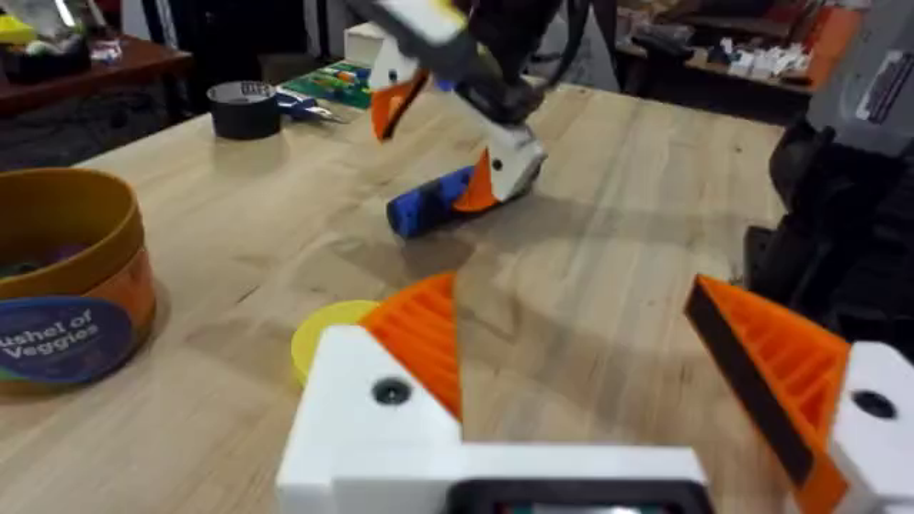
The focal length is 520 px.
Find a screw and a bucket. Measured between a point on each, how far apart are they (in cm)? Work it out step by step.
Screw: pixel (874, 404), depth ≈ 14.9 cm
Bucket: pixel (77, 291), depth ≈ 29.9 cm
Gap across the image ≈ 33.8 cm
Depth gap = 29.9 - 14.9 = 15.0 cm
Straight-line distance = √(gap across the image² + depth gap²) = √(33.8² + 15.0²) = 37.0 cm
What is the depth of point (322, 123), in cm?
72.3
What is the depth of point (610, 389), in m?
0.371
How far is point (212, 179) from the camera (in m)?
0.575
